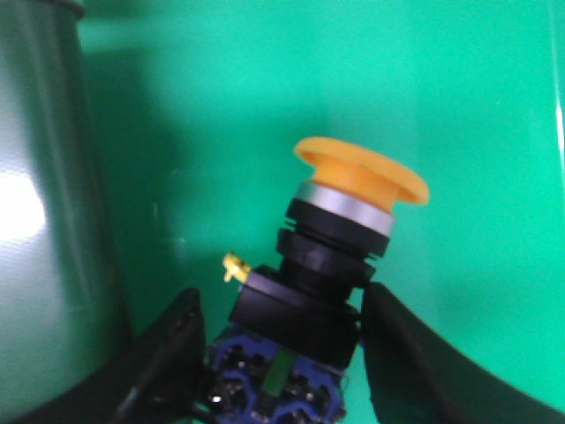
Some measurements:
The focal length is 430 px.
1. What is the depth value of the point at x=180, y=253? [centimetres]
Approximately 16.9 centimetres
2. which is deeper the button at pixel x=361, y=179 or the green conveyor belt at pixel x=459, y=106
The green conveyor belt
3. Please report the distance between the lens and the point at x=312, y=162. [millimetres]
Approximately 123 millimetres
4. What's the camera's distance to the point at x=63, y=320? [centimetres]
Approximately 9.8 centimetres
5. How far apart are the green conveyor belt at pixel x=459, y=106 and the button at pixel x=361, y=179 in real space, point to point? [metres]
Approximately 0.102 metres
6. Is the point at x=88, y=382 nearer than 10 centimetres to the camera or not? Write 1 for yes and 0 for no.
1
